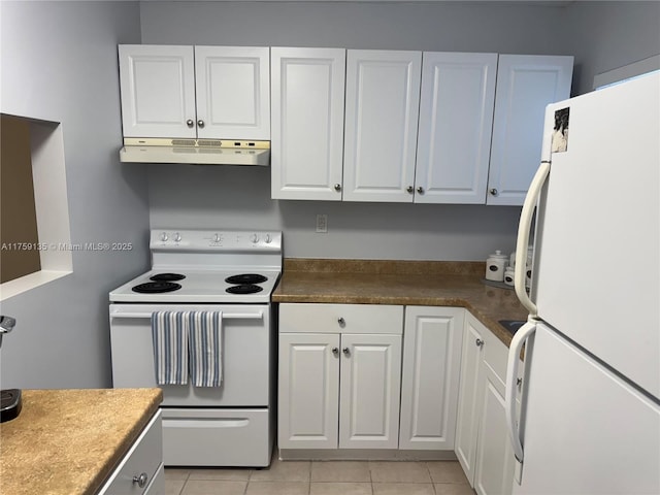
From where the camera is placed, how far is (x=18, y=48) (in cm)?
151

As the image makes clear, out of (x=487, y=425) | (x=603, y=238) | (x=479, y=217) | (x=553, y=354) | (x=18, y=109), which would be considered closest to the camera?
(x=603, y=238)

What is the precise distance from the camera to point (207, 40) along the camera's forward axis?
98.8 inches

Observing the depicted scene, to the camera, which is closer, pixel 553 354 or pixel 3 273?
pixel 553 354

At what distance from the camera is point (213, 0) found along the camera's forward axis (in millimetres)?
2459

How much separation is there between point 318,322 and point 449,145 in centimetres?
118

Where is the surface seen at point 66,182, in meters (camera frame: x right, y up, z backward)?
(-1.13, 0.28, -1.82)

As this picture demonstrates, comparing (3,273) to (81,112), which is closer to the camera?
(81,112)

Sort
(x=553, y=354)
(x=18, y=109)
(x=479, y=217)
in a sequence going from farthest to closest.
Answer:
1. (x=479, y=217)
2. (x=18, y=109)
3. (x=553, y=354)

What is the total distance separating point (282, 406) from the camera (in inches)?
88.7

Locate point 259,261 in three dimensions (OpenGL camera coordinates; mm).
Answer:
(-437, -86, -2631)

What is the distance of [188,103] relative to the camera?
2279 mm

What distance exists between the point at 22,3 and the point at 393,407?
2.37m

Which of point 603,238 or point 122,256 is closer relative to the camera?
point 603,238

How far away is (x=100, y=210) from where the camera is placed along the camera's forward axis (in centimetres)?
209

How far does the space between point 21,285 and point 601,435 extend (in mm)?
1906

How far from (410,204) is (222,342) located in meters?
1.40

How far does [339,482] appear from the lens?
2.19m

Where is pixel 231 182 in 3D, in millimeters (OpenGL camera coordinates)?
(-615, 409, -2658)

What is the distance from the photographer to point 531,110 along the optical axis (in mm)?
2270

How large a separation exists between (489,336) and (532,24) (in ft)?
6.18

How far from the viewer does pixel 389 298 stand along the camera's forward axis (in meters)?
2.17

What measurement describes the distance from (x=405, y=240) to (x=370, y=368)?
0.88m
